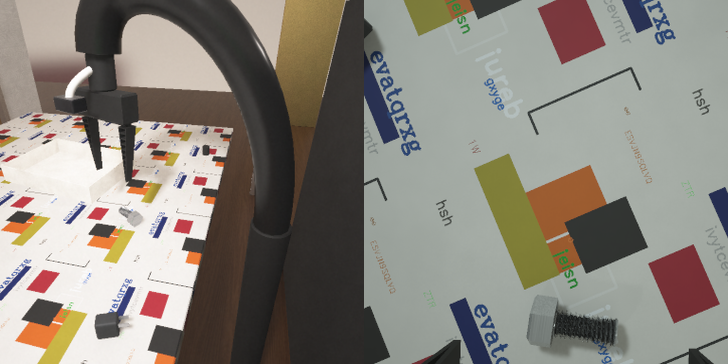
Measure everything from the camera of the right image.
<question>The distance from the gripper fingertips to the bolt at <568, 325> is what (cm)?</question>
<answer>11.3 centimetres</answer>
